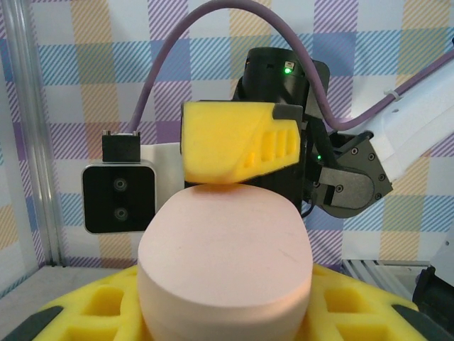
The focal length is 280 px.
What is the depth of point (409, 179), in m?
0.62
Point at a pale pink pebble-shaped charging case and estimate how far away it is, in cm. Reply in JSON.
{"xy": [224, 273], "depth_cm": 5.7}
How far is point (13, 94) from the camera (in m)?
0.62
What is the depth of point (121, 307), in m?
0.06
